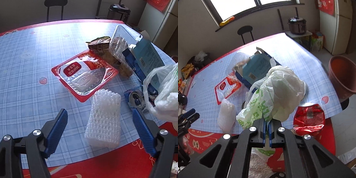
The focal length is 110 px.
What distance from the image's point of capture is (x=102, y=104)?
246 millimetres

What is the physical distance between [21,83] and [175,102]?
42.2 centimetres

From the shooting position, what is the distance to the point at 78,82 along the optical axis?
28.3cm

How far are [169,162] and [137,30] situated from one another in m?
2.018

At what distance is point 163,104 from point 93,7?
1520mm

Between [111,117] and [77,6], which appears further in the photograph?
[77,6]

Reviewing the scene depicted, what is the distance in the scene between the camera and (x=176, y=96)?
0.619 feet

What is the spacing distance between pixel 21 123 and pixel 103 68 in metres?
0.275

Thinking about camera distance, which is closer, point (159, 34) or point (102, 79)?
point (102, 79)

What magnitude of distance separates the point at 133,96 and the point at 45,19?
1.345m

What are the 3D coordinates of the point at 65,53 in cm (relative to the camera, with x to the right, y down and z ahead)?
(-9.3, -13.5, 40.6)

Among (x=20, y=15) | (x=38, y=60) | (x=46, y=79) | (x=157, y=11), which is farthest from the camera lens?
(x=157, y=11)

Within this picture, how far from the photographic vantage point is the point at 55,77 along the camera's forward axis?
340 mm

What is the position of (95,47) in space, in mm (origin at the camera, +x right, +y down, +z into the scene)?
(20, -134, 350)

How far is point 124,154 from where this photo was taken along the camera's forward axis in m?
0.237

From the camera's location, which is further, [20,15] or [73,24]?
[20,15]

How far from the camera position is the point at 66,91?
12.49 inches

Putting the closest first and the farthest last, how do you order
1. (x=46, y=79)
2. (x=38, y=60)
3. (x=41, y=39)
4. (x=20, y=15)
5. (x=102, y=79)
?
1. (x=102, y=79)
2. (x=46, y=79)
3. (x=38, y=60)
4. (x=41, y=39)
5. (x=20, y=15)

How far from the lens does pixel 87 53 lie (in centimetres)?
33.8

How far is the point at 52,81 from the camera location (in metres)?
0.331

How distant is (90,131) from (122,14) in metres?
1.335

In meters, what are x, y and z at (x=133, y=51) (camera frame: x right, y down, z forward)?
(0.124, -0.105, 0.286)

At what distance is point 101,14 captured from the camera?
1.357 meters
